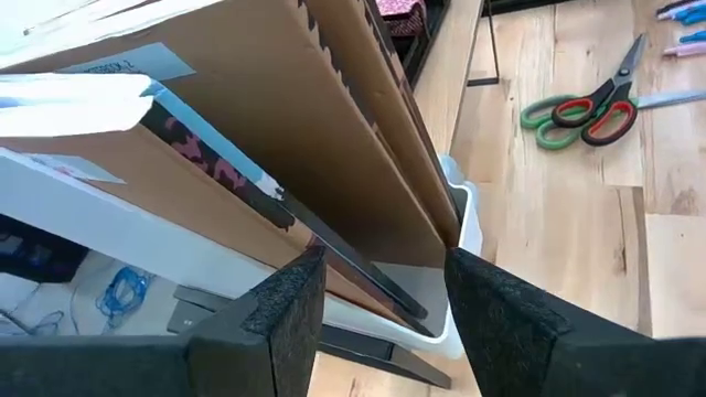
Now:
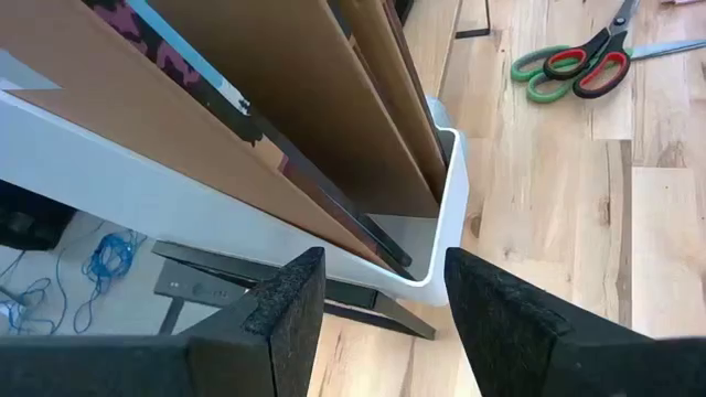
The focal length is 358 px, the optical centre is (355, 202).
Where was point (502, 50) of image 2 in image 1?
[511, 98]
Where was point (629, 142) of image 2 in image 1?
[641, 189]
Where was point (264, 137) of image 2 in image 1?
[295, 220]
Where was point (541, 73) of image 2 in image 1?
[549, 121]
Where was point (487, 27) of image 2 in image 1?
[496, 76]
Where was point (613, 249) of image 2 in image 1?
[631, 298]
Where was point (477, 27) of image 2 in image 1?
[486, 76]
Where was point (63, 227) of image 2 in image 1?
[80, 261]
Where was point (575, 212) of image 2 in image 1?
[589, 258]
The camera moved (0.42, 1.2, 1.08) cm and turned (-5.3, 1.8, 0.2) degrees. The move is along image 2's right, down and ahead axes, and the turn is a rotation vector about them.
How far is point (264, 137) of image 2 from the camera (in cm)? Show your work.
Same point in image 1: (295, 220)
Lens distortion: small
With the camera's turn undone = (295, 220) rotated by (5.3, -1.8, -0.2) degrees = (283, 187)
Parallax in y = 187 − 137 = 50 px
Pixels from centre = 187 − 202 = -15 px
Depth = (focal length × move down − pixels from centre × move ahead) ÷ parallax = (358 × 1.2 − (-15) × 1.08) ÷ 50 = (429.6 − (-16.2)) ÷ 50 = 445.8 ÷ 50 = 8.9 cm
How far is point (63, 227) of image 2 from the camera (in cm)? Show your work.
Same point in image 1: (80, 261)
Lens distortion: small
With the camera's turn undone = (80, 261) rotated by (5.3, -1.8, -0.2) degrees = (65, 229)
Parallax in x = 65 − 63 = 2 px, too small to triangulate
Depth ≈ 196.7 cm
